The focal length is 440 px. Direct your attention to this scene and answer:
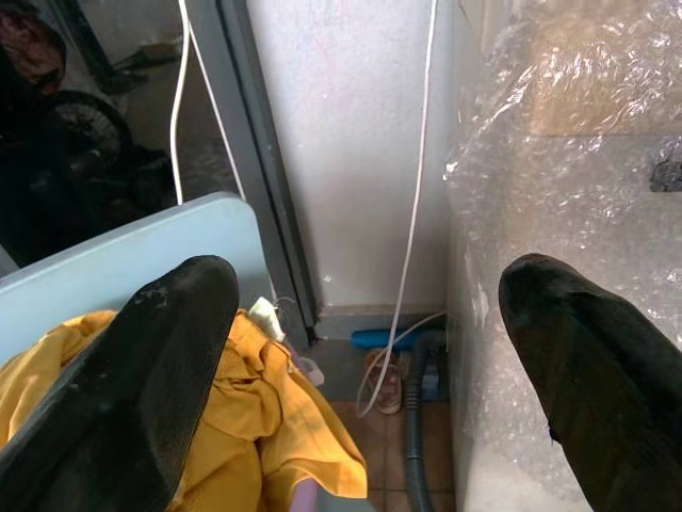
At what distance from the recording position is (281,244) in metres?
0.927

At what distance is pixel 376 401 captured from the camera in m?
0.960

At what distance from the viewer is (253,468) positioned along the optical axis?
31.8cm

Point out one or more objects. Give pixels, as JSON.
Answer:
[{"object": "white cable", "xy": [416, 202]}]

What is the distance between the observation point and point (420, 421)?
90.2cm

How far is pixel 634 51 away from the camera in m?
0.196

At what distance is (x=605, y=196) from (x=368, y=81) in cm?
60.9

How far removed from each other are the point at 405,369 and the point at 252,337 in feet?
2.273

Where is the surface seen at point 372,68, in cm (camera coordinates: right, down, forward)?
(4.6, -31.7, 74.5)

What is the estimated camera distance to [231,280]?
0.102 metres

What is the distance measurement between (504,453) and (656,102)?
0.338 meters

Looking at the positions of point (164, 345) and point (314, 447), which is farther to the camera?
point (314, 447)

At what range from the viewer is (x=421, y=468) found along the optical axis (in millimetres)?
845

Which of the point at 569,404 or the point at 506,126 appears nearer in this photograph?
the point at 569,404

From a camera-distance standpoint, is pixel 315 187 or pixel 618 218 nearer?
pixel 618 218

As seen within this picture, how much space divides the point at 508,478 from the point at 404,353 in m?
0.545

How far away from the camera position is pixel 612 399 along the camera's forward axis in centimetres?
6.4

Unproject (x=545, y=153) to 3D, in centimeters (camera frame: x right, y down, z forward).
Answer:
(10.3, -5.2, 22.4)
